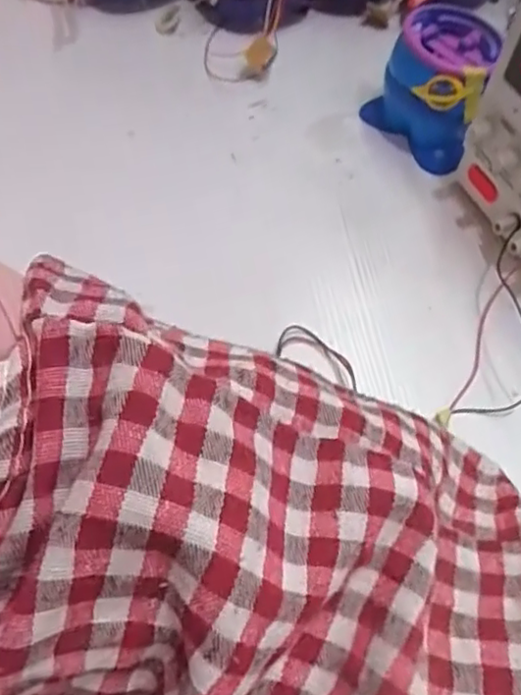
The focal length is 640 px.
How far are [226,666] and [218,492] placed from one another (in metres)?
0.030

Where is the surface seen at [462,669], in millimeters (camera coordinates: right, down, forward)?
(41, 65, 127)

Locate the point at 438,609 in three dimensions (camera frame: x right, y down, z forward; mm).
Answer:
(38, 56, 135)

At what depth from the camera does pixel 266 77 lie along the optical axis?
0.533 meters

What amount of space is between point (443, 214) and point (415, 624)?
0.400 metres

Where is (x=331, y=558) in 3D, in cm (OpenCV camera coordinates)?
(1.4, 4.0, 12.1)

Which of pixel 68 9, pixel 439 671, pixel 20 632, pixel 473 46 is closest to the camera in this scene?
pixel 20 632

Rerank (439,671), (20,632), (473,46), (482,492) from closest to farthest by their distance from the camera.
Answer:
1. (20,632)
2. (439,671)
3. (482,492)
4. (473,46)

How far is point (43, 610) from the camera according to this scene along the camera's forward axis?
4.18 inches

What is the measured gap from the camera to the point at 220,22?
567 millimetres

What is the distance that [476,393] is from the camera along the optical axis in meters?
0.395

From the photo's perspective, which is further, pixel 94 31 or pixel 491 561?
pixel 94 31

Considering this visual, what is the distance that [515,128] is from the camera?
41.0cm

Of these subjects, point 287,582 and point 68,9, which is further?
point 68,9

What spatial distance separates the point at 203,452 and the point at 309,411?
0.109 feet

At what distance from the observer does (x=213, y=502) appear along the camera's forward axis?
111 mm

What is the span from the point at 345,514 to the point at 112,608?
4.7cm

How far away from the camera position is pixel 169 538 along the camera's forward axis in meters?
0.107

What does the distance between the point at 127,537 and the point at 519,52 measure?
0.400m

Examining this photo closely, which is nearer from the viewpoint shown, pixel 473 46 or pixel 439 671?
pixel 439 671

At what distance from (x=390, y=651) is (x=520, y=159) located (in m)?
0.374

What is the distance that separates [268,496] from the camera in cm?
12.1

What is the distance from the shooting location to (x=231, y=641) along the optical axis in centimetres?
10.9
